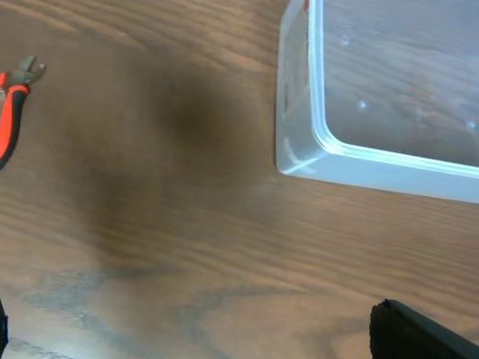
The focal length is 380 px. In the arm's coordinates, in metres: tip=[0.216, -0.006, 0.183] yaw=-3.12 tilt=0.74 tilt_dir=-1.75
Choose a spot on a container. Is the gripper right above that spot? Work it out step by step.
Container: pixel (416, 76)
Where the gripper would land: (141, 297)
Error right in the picture ≈ 0.265 m
Error up in the picture ≈ 0.212 m
Picture right, in the arm's axes = (cos(yaw), sin(yaw)) = (cos(-3.12), sin(-3.12)) = (-1.000, -0.022)
Picture up, in the arm's axes = (-sin(yaw), cos(yaw)) = (0.022, -1.000)
Move = error right × picture right + error up × picture up = 0.265 × (-1.000, -0.022) + 0.212 × (0.022, -1.000) = (-0.260, -0.218) m
New position = tip + move = (0.216, -0.006) + (-0.260, -0.218) = (-0.044, -0.224) m
Distance to move = √((-0.260)² + (-0.218)²) = 0.339 m
Lined up (within 0.02 m)? 0.339 ≥ 0.02, so no
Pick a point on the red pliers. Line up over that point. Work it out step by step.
Red pliers: pixel (14, 82)
Where the gripper would land: (141, 297)
Error right in the picture ≈ -0.108 m
Error up in the picture ≈ 0.165 m
Picture right, in the arm's axes = (cos(yaw), sin(yaw)) = (cos(-3.12), sin(-3.12)) = (-1.000, -0.022)
Picture up, in the arm's axes = (-sin(yaw), cos(yaw)) = (0.022, -1.000)
Move = error right × picture right + error up × picture up = -0.108 × (-1.000, -0.022) + 0.165 × (0.022, -1.000) = (0.112, -0.163) m
New position = tip + move = (0.216, -0.006) + (0.112, -0.163) = (0.328, -0.169) m
Distance to move = √(0.112² + (-0.163)²) = 0.198 m
Lined up before the move (within 0.02 m)? 0.198 ≥ 0.02, so no
